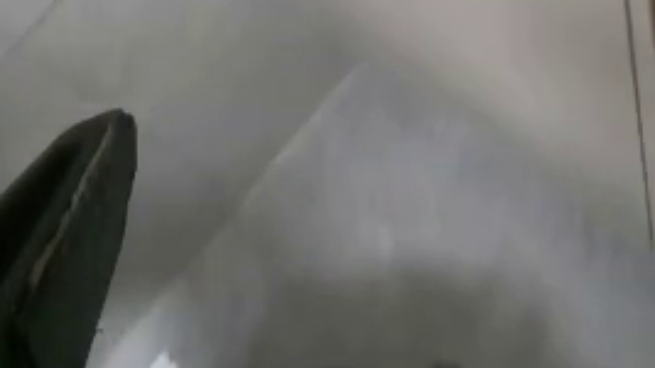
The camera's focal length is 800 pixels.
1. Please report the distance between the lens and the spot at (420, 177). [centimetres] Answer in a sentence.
The camera is 90.0cm from the spot at (420, 177).
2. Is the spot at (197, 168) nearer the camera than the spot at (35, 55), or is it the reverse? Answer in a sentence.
It's the spot at (35, 55).
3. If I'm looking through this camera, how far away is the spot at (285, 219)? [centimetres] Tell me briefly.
About 96.6cm.
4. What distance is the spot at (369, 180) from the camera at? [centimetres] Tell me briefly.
Roughly 92.8cm from the viewpoint.
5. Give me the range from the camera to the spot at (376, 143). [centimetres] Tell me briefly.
Depth: 93.7cm.
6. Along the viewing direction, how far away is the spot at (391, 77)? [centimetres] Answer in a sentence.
I'd say 94.7cm.
